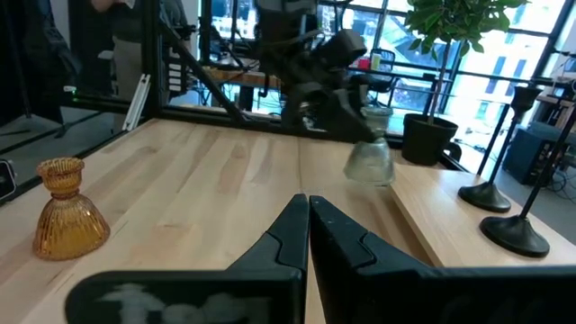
Input: Report the depth value at point (280, 25).
[A] 54.8 inches [B] 28.3 inches [C] 14.6 inches [D] 7.6 inches
Output: [C] 14.6 inches
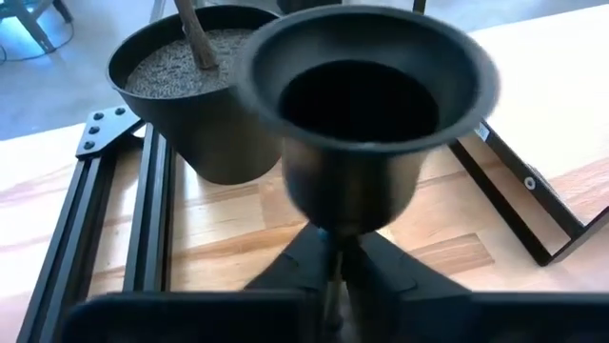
Input: Report the depth value at point (256, 131).
[A] 7.7 inches [B] 11.0 inches
Output: [A] 7.7 inches
